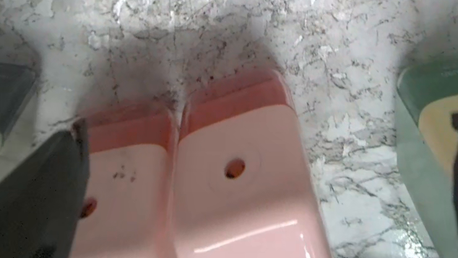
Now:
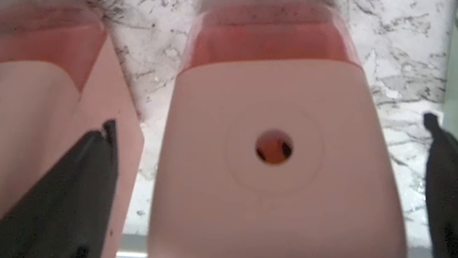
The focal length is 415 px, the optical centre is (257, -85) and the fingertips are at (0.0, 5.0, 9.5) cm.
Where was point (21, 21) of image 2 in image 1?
[111, 115]
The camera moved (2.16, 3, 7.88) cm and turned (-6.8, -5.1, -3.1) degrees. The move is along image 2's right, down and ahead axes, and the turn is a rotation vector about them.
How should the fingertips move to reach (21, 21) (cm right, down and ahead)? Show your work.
Same point in image 1: (111, 115)
Lens distortion: small
With the camera's turn undone = (111, 115) rotated by (6.8, 5.1, 3.1) degrees = (149, 46)
Parallax in x = 149 - 21 = 128 px
Pixels from centre = 149 - 257 = -108 px
Depth = (focal length × move right - pixels from centre × move ahead) / parallax = (415 × 2.16 - (-108) × 7.88) / 128 = (896.4 - (-851.04)) / 128 = 1747.44 / 128 = 13.7 cm
Right of the camera ≈ -7.8 cm
Down from the camera ≈ 3.3 cm
Offset = (right, down, depth) - fingertips = (-7.8, 3.3, 13.7) - (0.0, 5.0, 9.5) = (-7.8, -1.7, 4.2) cm
Between the fingers? no
